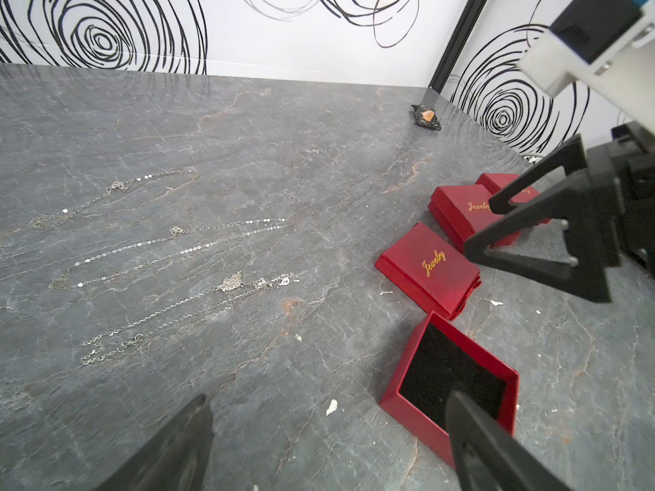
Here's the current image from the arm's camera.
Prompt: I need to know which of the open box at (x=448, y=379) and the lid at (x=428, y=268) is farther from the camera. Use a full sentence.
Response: Of the open box at (x=448, y=379) and the lid at (x=428, y=268), the one with the larger depth is the lid.

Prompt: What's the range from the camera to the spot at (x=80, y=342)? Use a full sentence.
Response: Measured from the camera, the spot at (x=80, y=342) is 18.6 centimeters away.

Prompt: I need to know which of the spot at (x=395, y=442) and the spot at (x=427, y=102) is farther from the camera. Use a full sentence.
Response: Between the spot at (x=395, y=442) and the spot at (x=427, y=102), the greater distance from the camera belongs to the spot at (x=427, y=102).

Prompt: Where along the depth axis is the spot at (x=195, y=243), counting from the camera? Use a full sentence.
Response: In camera coordinates, the spot at (x=195, y=243) has a depth of 25.8 centimeters.

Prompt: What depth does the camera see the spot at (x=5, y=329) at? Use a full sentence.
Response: In this image, the depth of the spot at (x=5, y=329) is roughly 18.0 centimeters.

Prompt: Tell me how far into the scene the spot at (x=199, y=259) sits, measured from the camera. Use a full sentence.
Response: The spot at (x=199, y=259) lies at roughly 24.8 centimeters from the camera.

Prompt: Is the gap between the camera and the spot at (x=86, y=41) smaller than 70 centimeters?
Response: Yes

